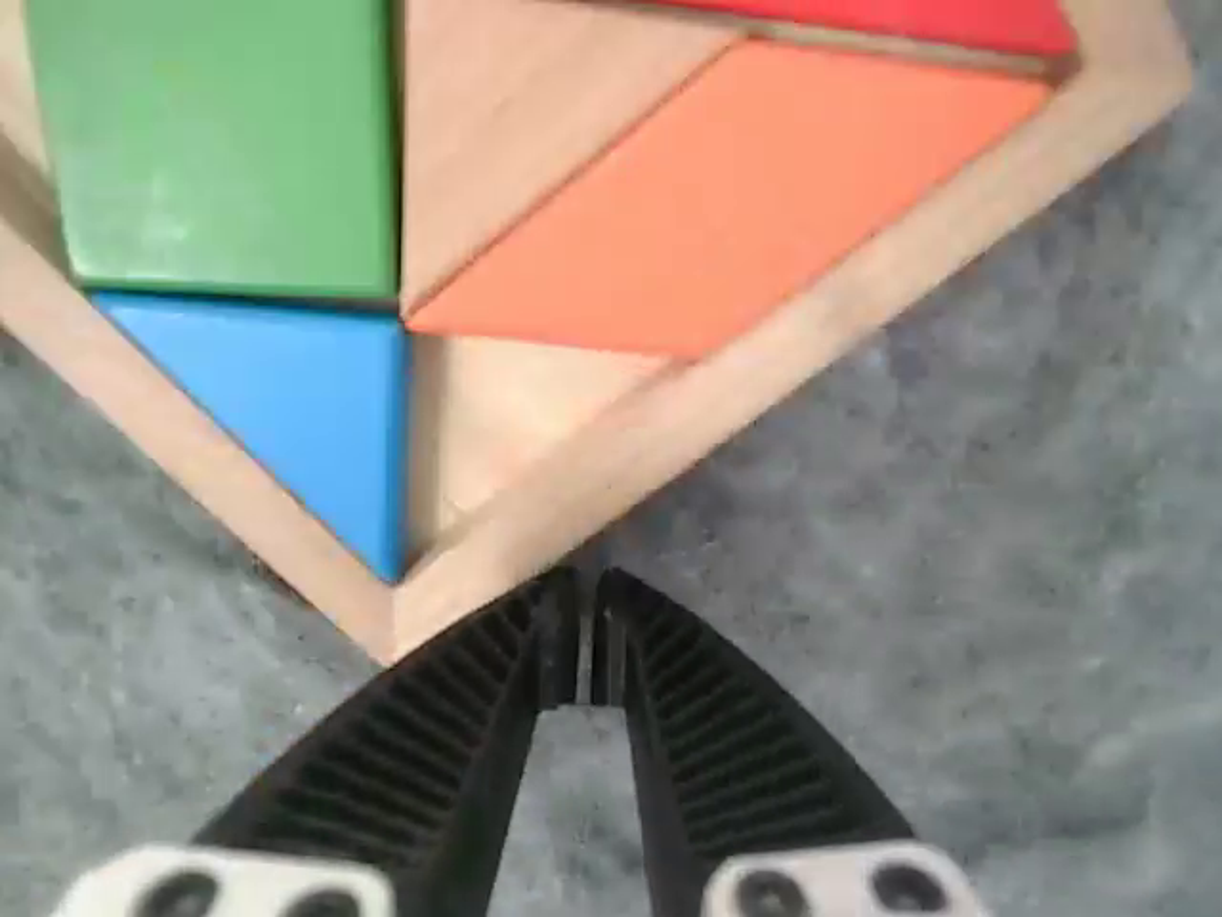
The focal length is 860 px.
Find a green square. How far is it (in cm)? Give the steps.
Pixel: (222, 144)
Opposite edges: (50, 149), (396, 149)
Size in pixels = 396 − 50 = 346 px
Actual size ≈ 3.7 cm
Depth = focal length × actual size / size in pixels = 860 × 3.7 / 346 = 9.2 cm
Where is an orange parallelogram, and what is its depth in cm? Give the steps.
Pixel: (791, 151)
Opposite edges: (657, 111), (795, 292)
Size in pixels = √((795 − 657)² + (292 − 111)²) = 228 px
Actual size ≈ 2.6 cm
Depth = focal length × actual size / size in pixels = 860 × 2.6 / 228 = 9.8 cm
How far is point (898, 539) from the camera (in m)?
0.123
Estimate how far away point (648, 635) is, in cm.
10.7
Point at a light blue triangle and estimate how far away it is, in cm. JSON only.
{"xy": [302, 383], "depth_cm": 10.4}
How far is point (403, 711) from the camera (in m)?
0.090
